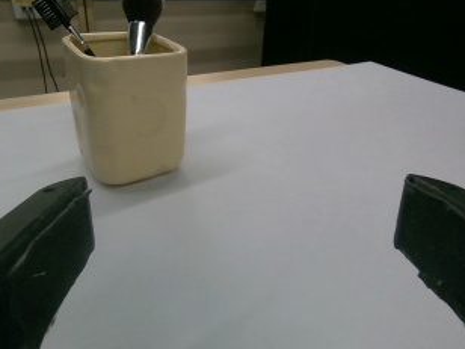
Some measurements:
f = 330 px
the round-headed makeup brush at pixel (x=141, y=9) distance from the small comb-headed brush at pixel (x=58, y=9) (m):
0.065
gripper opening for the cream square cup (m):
0.090
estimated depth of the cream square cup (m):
0.240
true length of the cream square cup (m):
0.135
